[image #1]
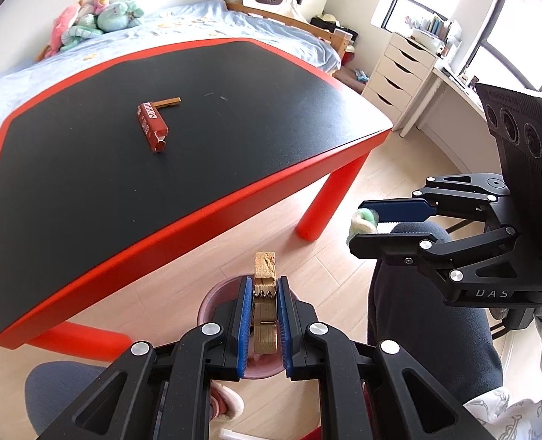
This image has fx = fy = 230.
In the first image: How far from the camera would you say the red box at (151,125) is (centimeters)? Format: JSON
{"answer_cm": 21.7}
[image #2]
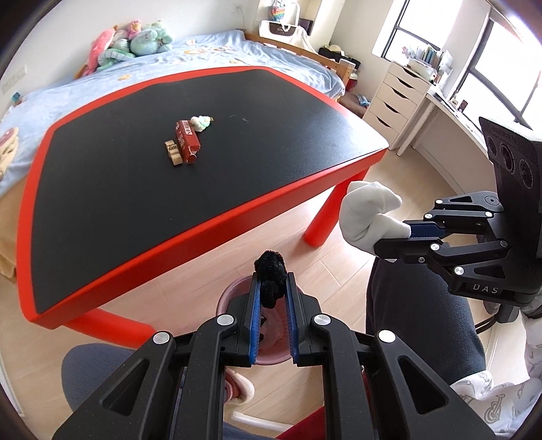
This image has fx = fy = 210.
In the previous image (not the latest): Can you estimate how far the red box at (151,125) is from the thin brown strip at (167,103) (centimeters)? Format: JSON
{"answer_cm": 7.0}
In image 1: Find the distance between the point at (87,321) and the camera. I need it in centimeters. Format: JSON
{"answer_cm": 45.2}
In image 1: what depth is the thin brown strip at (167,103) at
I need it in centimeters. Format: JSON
{"answer_cm": 26.3}
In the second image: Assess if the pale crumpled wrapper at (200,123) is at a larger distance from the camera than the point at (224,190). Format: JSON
{"answer": true}
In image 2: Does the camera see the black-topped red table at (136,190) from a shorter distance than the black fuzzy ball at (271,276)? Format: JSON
{"answer": false}
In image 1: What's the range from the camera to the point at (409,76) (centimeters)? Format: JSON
{"answer_cm": 107.6}
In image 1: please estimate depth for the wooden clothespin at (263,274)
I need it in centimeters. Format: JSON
{"answer_cm": 12.3}
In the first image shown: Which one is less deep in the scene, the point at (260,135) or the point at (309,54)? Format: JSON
{"answer": "point at (260,135)"}
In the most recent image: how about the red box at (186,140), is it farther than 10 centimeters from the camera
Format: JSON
{"answer": true}
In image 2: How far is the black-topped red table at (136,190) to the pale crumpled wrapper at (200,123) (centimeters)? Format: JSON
{"answer_cm": 13.9}
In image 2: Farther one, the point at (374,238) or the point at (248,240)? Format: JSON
{"answer": "point at (248,240)"}
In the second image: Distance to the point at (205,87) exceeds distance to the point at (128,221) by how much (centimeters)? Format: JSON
{"answer_cm": 19.9}
